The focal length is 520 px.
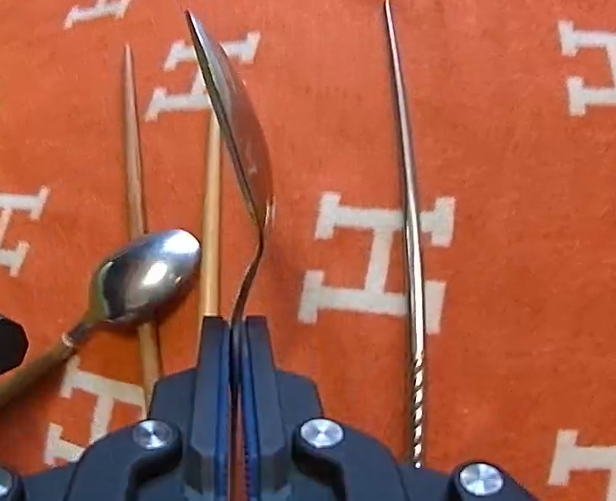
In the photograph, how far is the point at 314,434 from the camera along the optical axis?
8.3cm

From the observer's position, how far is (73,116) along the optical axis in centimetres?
22.6

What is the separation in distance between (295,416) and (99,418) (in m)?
0.112

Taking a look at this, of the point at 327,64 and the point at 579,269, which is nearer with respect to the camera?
the point at 579,269

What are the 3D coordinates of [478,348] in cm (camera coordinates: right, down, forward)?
(5.1, 3.0, 14.8)

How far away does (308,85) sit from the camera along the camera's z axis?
0.195 metres

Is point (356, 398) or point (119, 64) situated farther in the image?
point (119, 64)

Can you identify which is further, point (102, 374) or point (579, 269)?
point (102, 374)

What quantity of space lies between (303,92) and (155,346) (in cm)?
11.0

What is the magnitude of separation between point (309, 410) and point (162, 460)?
2.9cm

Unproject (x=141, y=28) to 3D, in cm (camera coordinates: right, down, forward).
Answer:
(-8.2, -11.2, 23.5)

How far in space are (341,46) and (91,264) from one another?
0.133 m

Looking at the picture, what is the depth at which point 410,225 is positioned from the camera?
0.538 ft

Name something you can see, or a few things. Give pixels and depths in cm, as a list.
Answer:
- large steel spoon (238, 128): 13.5 cm
- small spoon (149, 276): 17.1 cm

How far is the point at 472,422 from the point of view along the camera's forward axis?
0.463 ft

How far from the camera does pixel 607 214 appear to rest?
0.149 m

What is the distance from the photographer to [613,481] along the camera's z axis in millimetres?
123

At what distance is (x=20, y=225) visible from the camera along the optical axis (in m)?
0.211
